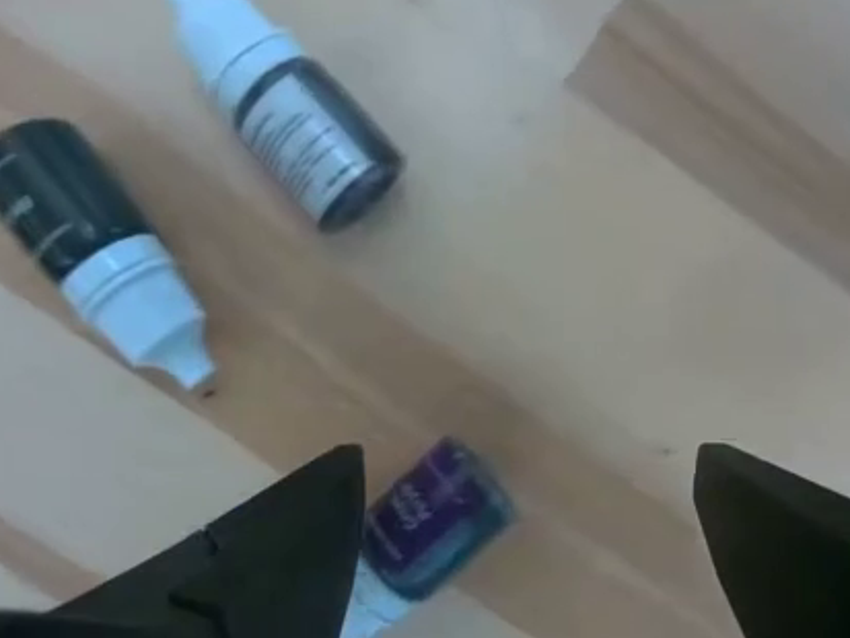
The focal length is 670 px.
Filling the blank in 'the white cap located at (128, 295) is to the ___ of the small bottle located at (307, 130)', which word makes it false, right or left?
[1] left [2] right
[2]
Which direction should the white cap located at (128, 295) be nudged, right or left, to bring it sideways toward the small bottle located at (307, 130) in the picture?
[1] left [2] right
[2]
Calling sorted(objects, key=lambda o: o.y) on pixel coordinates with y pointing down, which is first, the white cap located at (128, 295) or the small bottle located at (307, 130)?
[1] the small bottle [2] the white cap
[1]
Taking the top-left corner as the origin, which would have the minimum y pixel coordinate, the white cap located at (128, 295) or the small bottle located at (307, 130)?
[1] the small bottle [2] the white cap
[1]
